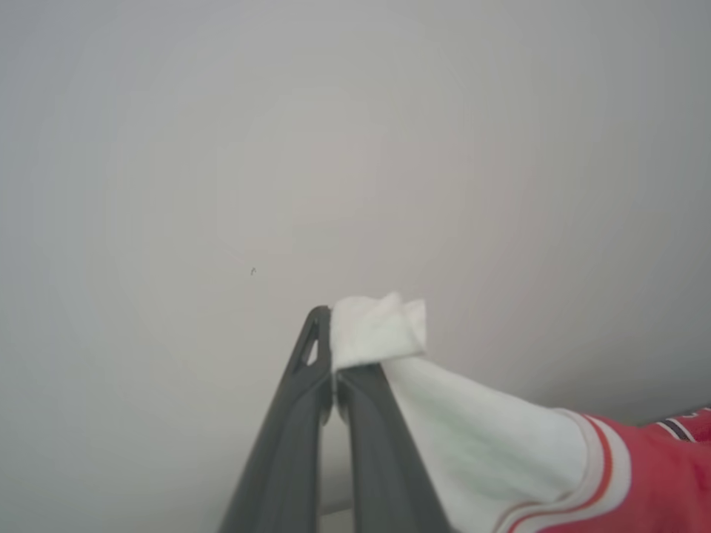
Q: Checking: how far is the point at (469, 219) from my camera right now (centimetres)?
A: It's 39.3 cm away.
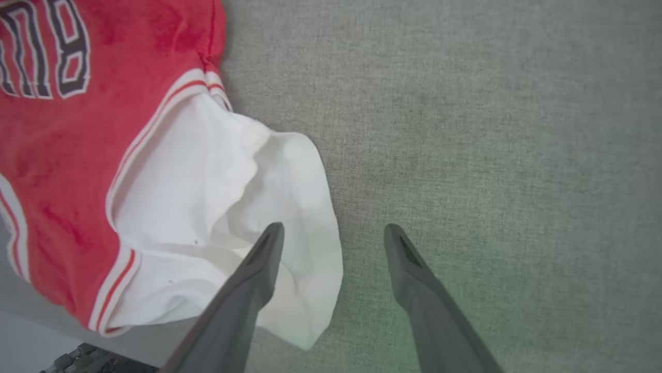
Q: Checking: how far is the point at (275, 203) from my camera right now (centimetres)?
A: It's 12.5 cm away.
